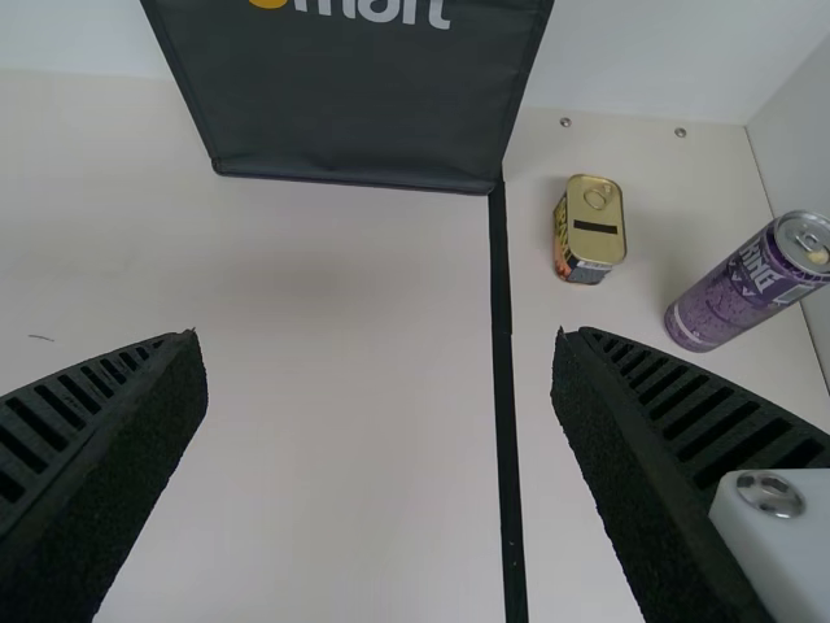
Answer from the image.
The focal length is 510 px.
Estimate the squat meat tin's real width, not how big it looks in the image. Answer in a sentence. A grasp on the squat meat tin requires a jaw opening of about 65 mm.
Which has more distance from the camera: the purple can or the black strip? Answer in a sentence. Of the black strip and the purple can, the more remote from the camera is the black strip.
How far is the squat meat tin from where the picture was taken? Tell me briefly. The depth of the squat meat tin is 476 mm.
